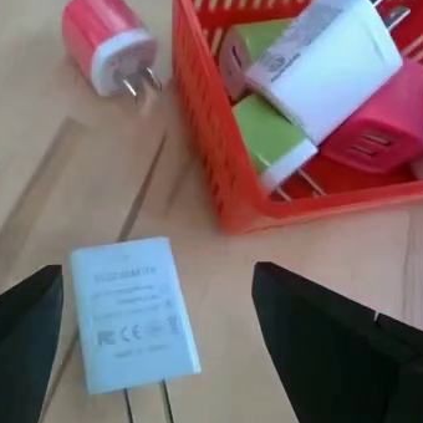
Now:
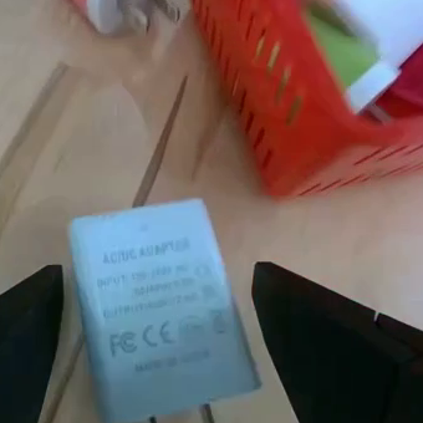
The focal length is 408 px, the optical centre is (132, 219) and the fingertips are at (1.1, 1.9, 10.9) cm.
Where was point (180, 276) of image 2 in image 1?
[148, 293]
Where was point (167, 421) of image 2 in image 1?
[135, 392]
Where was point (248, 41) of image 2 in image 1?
[208, 119]
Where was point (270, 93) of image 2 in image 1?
[221, 161]
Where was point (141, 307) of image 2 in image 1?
[120, 314]
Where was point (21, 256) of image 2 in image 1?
[33, 267]
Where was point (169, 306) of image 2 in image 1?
[140, 313]
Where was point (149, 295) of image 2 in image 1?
[126, 305]
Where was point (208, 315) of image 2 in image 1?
[166, 320]
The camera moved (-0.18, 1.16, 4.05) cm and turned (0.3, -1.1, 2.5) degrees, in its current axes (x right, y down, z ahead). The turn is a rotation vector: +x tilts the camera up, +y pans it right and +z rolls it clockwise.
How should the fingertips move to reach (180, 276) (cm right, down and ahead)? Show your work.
In image 1: (148, 293)
Lens distortion: small, but there's too little parallax to triangulate reliably
Depth ≈ 9.4 cm
Right of the camera = (x - centre x) × depth / focal length = (180 - 132) × 9.4 / 408 = 1.1 cm
Down from the camera = (y - centre y) × depth / focal length = (276 - 219) × 9.4 / 408 = 1.3 cm
Offset = (right, down, depth) - fingertips = (1.1, 1.3, 9.4) - (1.1, 1.9, 10.9) = (0.0, -0.6, -1.5) cm
Between the fingers? maybe
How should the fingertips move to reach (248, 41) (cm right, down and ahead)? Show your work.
In image 1: (208, 119)
Lens distortion: small
Corrected for the turn = (208, 119) rotated by (-0.3, 1.1, -2.5) degrees = (212, 118)
Disparity in y = 118 - 41 = 77 px
Pixels from centre = 118 - 219 = -101 px
Depth = (focal length × move down - pixels from centre × move ahead) / disparity = (408 × 1.16 - (-101) × 4.05) / 77 = (473.28 - (-409.05)) / 77 = 882.33 / 77 = 11.5 cm
Right of the camera = (x - centre x) × depth / focal length = (248 - 132) × 11.5 / 408 = 3.3 cm
Down from the camera = (y - centre y) × depth / focal length = (41 - 219) × 11.5 / 408 = -5.0 cm
Offset = (right, down, depth) - fingertips = (3.3, -5.0, 11.5) - (1.1, 1.9, 10.9) = (2.2, -6.9, 0.6) cm
Between the fingers? no
